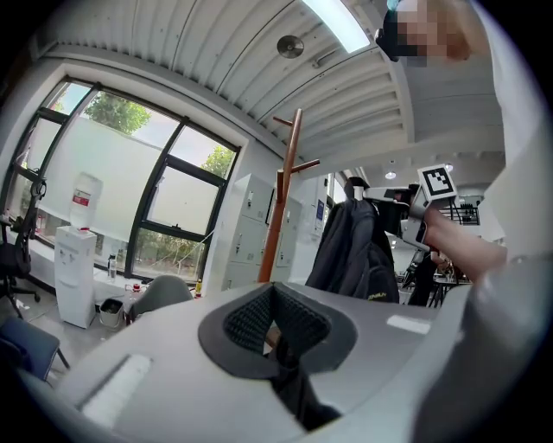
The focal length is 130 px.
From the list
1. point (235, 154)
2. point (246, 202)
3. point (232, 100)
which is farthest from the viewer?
point (235, 154)

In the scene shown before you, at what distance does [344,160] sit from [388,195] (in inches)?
85.91

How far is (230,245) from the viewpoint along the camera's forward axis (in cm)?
116.2

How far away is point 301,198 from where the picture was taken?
8.875ft

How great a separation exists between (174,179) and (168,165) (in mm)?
199

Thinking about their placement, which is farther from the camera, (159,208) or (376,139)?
(376,139)

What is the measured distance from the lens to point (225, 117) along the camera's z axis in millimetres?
1496

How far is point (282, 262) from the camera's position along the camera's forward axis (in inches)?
62.63

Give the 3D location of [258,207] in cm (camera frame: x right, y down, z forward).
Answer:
(-16.9, -13.2, 135.2)

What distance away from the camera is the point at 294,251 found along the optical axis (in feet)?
5.737

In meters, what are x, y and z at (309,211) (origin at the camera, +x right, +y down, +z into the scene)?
(0.786, -0.186, 2.875)

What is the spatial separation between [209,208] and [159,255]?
909 millimetres

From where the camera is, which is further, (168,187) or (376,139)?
(376,139)

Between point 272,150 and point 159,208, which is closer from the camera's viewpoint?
point 159,208

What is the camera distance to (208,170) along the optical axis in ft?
5.579

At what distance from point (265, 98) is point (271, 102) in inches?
3.94

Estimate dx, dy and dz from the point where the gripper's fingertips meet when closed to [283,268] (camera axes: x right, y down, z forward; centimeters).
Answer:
(10.7, 57.5, 150.2)

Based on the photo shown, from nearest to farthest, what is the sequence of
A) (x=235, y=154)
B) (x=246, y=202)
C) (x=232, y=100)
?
(x=246, y=202)
(x=232, y=100)
(x=235, y=154)

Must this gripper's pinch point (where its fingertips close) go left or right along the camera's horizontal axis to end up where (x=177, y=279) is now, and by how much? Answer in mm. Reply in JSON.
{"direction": "left", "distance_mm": 781}

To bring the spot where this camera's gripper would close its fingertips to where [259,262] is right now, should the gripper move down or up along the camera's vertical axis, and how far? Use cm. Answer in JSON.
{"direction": "down", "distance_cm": 40.8}

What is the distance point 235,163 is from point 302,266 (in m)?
1.902

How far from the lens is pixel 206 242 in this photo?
1652 mm

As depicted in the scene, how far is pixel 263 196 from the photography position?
1401mm

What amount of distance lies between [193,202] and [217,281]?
1062 mm

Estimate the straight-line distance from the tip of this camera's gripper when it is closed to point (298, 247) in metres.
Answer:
1.775

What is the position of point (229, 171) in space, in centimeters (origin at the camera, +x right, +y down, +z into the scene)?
(-68.6, -72.6, 184.6)

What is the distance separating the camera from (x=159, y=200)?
1.272 meters
